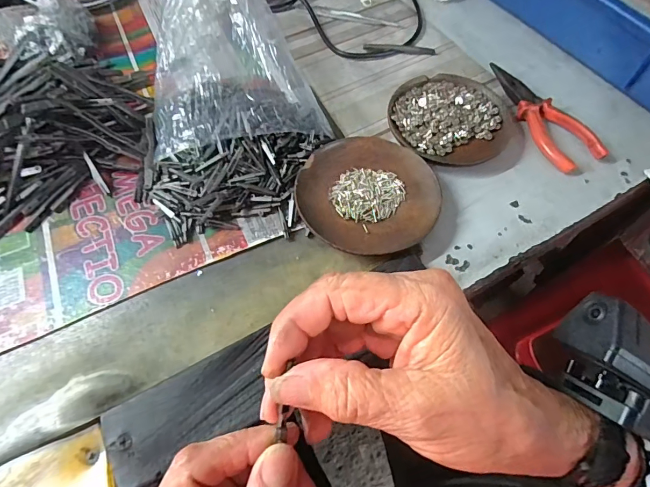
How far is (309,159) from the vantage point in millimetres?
344

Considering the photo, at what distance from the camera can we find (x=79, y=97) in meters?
0.357

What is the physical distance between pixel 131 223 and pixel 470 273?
26.9 cm

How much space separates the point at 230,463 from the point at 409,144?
28.0 cm

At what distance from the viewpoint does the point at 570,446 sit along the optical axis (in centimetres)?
16.4

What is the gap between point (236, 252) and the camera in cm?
32.1

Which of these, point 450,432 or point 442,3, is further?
point 442,3

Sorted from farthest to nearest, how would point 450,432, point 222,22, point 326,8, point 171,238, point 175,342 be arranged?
point 326,8, point 222,22, point 171,238, point 175,342, point 450,432

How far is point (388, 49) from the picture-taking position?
1.447ft

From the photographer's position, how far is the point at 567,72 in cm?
42.0

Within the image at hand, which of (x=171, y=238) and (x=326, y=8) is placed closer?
(x=171, y=238)

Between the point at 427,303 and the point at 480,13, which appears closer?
the point at 427,303

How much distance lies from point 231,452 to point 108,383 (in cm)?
14.4

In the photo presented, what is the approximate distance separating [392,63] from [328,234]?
0.237 metres

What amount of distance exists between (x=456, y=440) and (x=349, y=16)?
468 millimetres

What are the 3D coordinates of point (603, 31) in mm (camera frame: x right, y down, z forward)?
(286, -218, 384)

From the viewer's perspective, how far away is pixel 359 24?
467 millimetres

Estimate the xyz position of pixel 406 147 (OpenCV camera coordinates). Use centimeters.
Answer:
(7.3, -8.6, 35.3)

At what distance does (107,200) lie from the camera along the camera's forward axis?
349 millimetres

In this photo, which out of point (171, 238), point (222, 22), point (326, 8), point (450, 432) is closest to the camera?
point (450, 432)

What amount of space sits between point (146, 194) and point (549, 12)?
1.516 ft

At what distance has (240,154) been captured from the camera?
1.125 ft

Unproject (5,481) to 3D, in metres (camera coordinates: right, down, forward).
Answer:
(-0.176, 0.131, 0.251)
